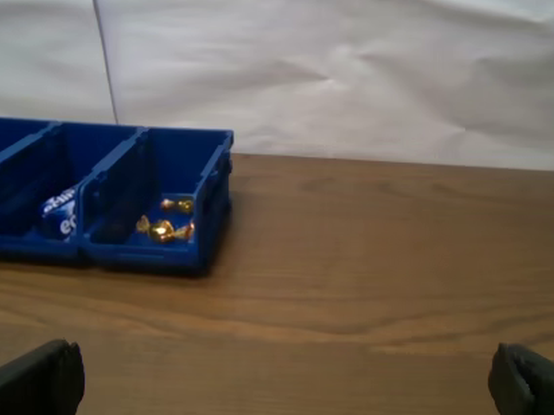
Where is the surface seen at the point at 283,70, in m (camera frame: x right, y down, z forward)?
(0.008, -0.174, 0.559)

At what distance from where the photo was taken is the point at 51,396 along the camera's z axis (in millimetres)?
83

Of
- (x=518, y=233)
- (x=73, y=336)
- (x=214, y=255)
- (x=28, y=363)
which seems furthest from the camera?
(x=518, y=233)

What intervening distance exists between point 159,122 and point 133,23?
12.8cm

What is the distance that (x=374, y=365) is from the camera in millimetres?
306

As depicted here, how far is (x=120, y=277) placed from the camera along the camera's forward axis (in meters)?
0.388

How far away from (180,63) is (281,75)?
5.11 inches

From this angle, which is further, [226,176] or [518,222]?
[518,222]

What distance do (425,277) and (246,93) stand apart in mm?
330

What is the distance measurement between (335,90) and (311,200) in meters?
0.156

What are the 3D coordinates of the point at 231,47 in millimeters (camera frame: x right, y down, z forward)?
(-56, -199, 551)

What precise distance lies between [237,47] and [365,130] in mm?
196

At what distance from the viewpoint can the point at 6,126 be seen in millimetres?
500

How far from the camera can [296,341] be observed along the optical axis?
32.5cm

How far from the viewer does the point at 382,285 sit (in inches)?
15.07

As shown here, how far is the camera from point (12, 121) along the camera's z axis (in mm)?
497

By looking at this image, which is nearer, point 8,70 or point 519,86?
point 519,86

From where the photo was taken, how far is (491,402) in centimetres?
28.0

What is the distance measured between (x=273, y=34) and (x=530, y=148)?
0.370 metres

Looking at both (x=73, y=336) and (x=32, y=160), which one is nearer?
(x=73, y=336)

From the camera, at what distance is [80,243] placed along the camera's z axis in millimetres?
365

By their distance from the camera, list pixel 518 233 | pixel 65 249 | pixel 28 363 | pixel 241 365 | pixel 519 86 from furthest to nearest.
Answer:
pixel 519 86
pixel 518 233
pixel 65 249
pixel 241 365
pixel 28 363

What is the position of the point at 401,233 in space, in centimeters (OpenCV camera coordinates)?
(12.9, 2.6, 45.4)
